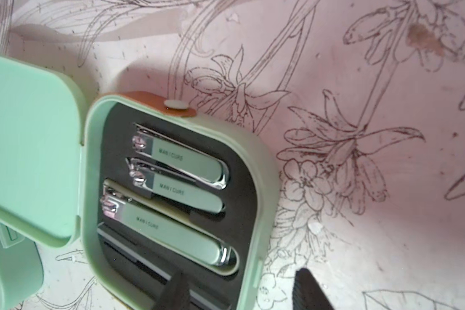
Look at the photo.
In this image, the depth of the small clipper seen at [156, 178] is roughly 0.138 meters.
To bring the fingertips to the mint-green case seen at [27, 128], the gripper must move 0.134 meters left, 0.008 meters up and 0.092 meters forward.
The off-center distance of the small clipper seen at [156, 178] from the gripper centerline is 0.043 meters left.
